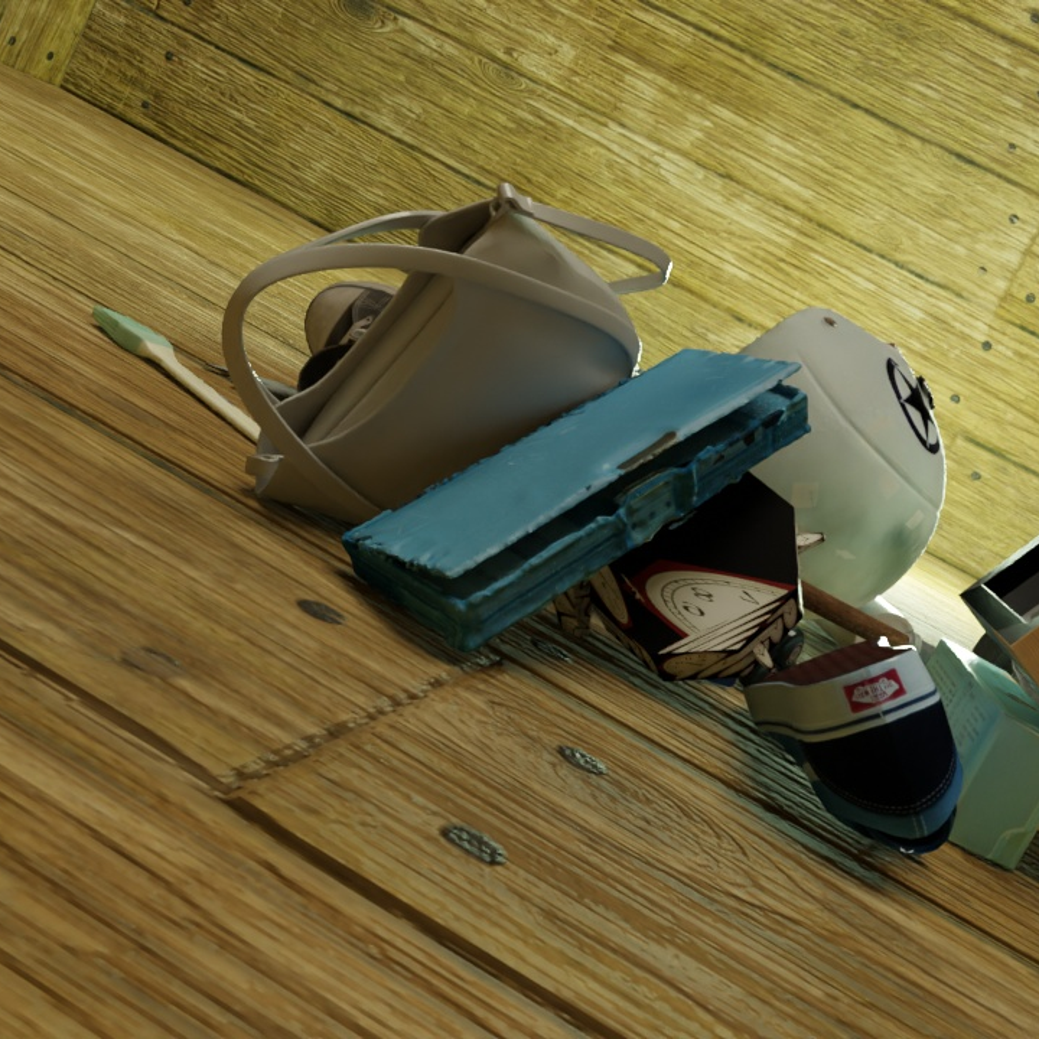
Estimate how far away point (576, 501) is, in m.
0.608
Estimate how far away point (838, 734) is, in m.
0.615
